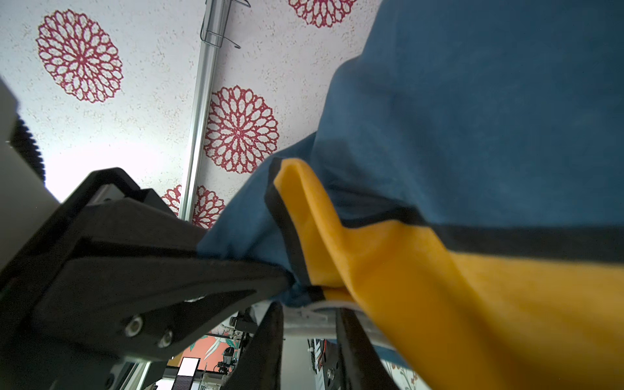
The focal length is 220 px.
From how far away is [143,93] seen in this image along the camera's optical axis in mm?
521

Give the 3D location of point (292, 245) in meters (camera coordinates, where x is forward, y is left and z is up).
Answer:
(0.086, 0.007, -0.020)

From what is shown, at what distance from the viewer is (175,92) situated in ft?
1.732

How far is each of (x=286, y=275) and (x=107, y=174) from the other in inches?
4.27

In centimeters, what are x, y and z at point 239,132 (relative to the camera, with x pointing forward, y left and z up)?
(57.3, 18.4, 14.5)

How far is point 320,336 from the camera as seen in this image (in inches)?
4.37

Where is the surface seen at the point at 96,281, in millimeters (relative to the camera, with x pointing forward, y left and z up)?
(73, 71, -28)

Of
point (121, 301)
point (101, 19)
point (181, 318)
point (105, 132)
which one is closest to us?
point (121, 301)

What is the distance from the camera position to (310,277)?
0.295 feet

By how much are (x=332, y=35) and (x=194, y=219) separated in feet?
1.943

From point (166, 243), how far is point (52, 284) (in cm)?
3.2

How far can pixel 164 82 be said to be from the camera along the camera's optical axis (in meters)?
0.518

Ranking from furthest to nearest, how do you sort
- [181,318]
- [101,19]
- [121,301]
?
[101,19]
[181,318]
[121,301]

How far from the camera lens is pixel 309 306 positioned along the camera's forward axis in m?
0.097

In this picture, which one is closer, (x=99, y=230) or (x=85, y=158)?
(x=99, y=230)

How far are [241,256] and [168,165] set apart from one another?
617 millimetres

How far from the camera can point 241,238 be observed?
0.085 meters

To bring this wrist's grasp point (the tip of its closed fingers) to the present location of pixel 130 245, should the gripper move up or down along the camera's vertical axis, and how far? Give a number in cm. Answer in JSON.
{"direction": "up", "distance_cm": 3.1}

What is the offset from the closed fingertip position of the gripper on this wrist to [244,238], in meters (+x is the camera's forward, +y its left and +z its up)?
(-0.010, 0.026, 0.034)

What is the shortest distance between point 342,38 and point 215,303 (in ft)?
1.916

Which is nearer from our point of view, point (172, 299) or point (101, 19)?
point (172, 299)

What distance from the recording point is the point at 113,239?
0.083m

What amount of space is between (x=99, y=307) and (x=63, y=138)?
2.416ft

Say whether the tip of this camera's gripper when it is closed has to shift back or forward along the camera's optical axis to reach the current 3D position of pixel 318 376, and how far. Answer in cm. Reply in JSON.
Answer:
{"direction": "forward", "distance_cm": 25.9}

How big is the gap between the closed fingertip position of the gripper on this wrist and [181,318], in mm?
60

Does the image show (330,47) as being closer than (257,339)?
No

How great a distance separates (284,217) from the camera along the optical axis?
8.2cm
